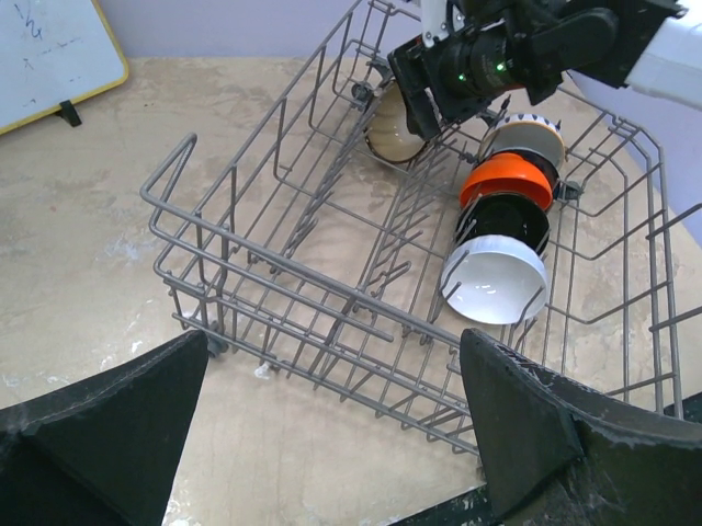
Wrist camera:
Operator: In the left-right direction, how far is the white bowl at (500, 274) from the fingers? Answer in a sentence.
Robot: The off-center distance of the white bowl at (500, 274) from the gripper centerline is 173 millimetres right.
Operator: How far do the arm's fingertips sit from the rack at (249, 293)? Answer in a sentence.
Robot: The gap from the gripper tips to the rack at (249, 293) is around 369 millimetres.
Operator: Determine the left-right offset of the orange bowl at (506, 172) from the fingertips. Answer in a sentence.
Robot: Relative to the jaws, the side-to-side position of the orange bowl at (506, 172) is 190 millimetres right.
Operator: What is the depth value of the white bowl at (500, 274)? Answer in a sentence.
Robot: In camera coordinates, the white bowl at (500, 274) has a depth of 484 millimetres.
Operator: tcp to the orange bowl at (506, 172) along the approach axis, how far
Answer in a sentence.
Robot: Measured along the approach axis, the fingertips are short of the orange bowl at (506, 172) by 344 millimetres.
